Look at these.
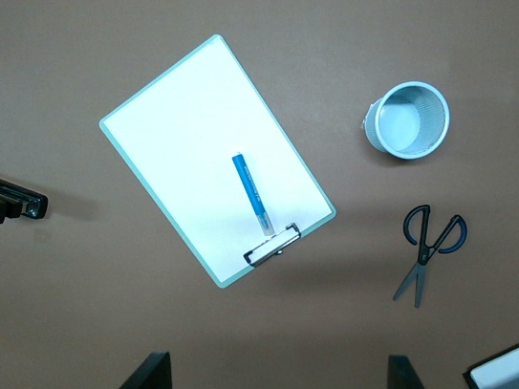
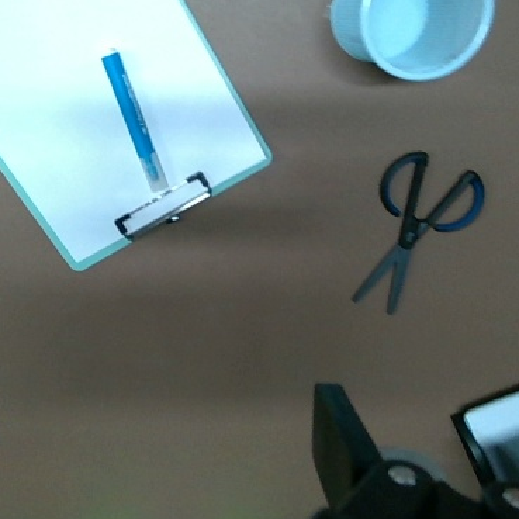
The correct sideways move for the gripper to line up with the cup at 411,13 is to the right.
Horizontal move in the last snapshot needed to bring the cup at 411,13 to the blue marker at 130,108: left.
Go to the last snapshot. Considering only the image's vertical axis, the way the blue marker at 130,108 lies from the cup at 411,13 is down.
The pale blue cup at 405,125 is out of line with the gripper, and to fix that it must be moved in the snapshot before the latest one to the left.
